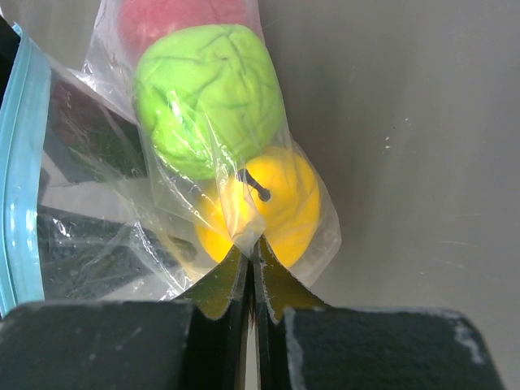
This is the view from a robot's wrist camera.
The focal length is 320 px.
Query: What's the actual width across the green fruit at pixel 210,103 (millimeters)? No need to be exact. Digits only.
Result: 66
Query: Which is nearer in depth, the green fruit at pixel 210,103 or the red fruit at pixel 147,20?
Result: green fruit
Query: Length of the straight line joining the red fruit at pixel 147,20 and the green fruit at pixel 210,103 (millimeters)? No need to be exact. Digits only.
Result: 70
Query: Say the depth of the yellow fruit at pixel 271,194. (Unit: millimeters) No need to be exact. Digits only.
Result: 143
